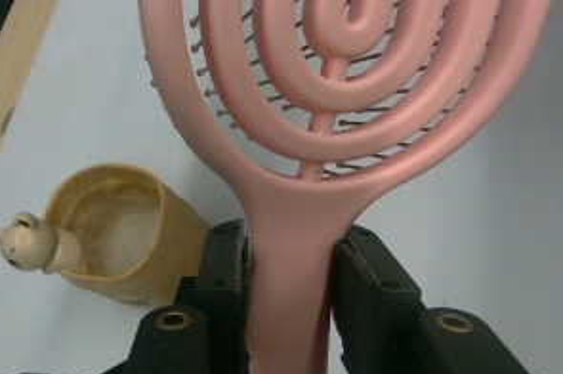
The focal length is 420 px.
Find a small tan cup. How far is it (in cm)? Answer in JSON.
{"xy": [119, 233], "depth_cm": 26.8}
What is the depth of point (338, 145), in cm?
7.9
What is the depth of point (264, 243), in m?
0.086
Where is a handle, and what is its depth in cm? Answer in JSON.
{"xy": [291, 315], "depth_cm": 8.8}
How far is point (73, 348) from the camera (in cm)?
28.3
